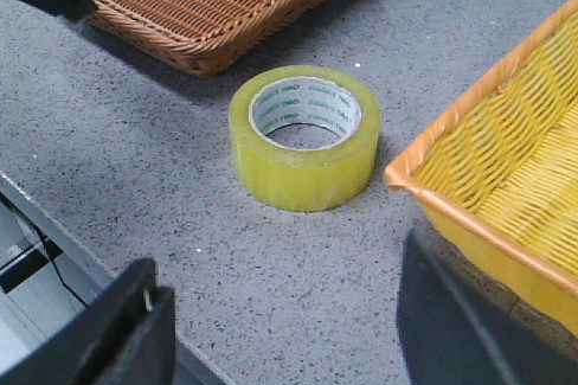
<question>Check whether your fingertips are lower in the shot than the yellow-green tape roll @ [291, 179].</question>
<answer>yes</answer>
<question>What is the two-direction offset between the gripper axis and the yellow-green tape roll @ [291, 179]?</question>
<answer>right by 9 mm, down by 95 mm</answer>
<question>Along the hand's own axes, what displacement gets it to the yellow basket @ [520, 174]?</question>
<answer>right by 175 mm, down by 103 mm, forward by 291 mm</answer>
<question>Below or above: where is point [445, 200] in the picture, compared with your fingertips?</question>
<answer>above</answer>
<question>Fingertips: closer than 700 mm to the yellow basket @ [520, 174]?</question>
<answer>yes</answer>
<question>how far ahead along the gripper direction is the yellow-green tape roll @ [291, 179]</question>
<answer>262 mm</answer>
